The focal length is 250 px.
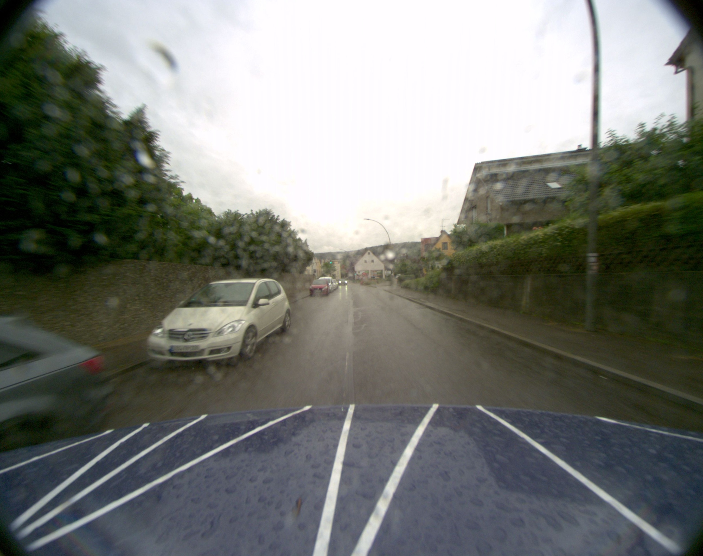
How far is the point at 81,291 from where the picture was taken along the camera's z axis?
585cm

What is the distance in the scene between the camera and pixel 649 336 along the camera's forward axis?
4761 mm

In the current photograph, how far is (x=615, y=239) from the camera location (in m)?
5.69

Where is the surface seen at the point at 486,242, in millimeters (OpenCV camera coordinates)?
(7903, -2287, 14650)

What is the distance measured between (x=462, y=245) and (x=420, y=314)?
6154 mm

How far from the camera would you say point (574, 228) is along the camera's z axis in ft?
22.7

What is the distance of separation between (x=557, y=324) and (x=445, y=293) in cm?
842

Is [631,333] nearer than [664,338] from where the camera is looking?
No

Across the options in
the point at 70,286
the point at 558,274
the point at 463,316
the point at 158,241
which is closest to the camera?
the point at 70,286

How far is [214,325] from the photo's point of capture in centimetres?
453

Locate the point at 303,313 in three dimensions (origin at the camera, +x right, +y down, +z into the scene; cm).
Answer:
(-239, 156, 1199)

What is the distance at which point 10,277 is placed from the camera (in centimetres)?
463

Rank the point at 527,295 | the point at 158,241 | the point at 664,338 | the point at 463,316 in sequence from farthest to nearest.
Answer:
the point at 158,241 > the point at 463,316 > the point at 527,295 > the point at 664,338

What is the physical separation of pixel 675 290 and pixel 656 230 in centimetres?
130

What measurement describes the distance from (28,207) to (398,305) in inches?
520

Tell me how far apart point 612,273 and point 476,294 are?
5980 millimetres

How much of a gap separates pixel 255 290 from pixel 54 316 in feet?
13.6

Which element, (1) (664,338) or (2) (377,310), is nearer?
(1) (664,338)

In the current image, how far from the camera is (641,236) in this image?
512 cm

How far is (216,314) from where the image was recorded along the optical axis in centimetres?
474

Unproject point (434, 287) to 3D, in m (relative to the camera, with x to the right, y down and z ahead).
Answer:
(5.65, 0.47, 17.01)

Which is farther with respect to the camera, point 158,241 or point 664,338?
point 158,241

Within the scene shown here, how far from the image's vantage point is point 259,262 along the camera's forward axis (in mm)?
14421
